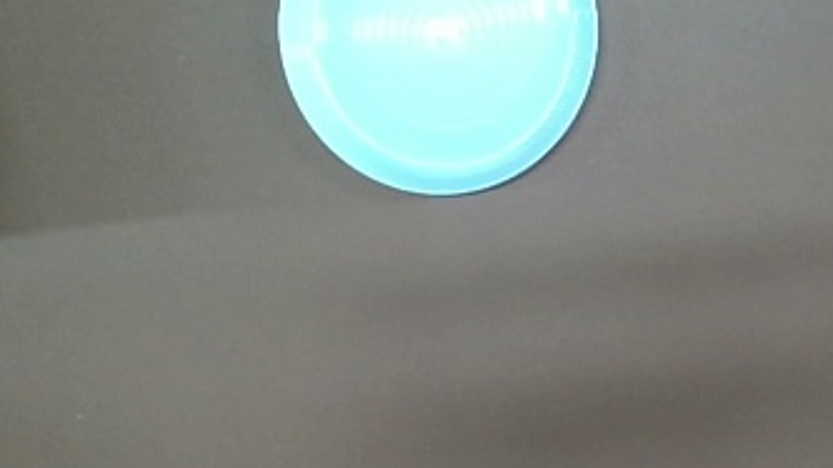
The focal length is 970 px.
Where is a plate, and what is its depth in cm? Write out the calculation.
Location: (436, 23)
Opposite edges: (278, 28), (596, 28)
Span in pixels = 596 − 278 = 318 px
Physical span ≈ 18.7 cm
Distance from the camera = focal length × physical span / span in pixels = 970 × 18.7 / 318 = 57.0 cm
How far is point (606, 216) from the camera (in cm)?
59.9
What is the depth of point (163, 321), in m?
0.626
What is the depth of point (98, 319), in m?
0.627
